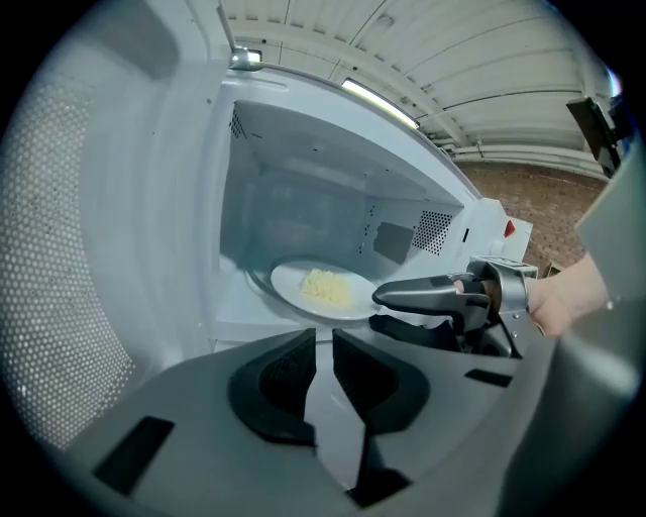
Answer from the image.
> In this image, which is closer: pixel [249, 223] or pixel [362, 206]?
Pixel [249, 223].
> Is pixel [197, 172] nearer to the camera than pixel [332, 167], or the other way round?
Pixel [197, 172].
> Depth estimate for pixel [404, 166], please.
12.3 centimeters.
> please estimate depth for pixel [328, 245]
40.8 centimeters.
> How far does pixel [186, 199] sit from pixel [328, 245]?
35.4 centimeters.
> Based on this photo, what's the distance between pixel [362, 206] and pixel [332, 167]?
16.0 centimeters.
